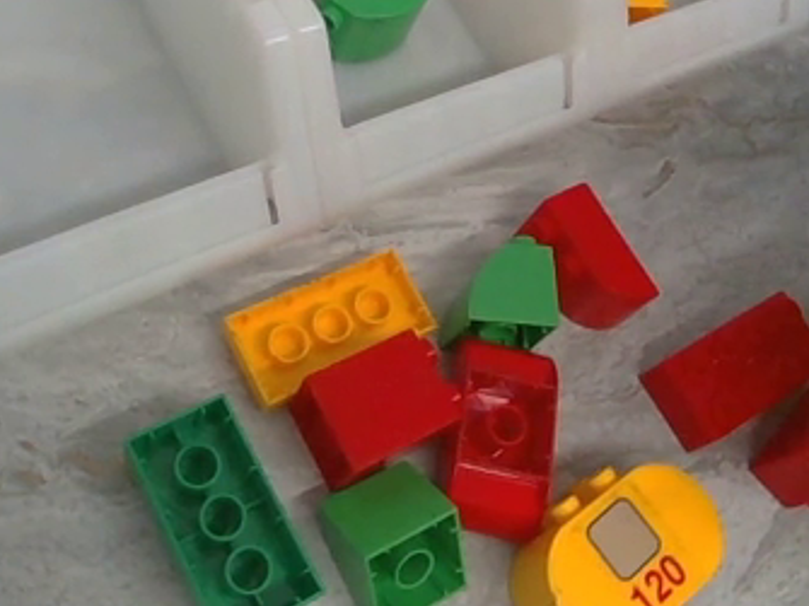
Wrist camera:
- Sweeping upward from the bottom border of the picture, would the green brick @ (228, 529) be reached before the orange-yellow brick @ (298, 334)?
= yes
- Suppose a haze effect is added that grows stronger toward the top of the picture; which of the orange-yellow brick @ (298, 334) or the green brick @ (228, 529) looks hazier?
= the orange-yellow brick
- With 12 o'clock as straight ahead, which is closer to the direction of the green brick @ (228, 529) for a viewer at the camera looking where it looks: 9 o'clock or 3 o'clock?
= 9 o'clock
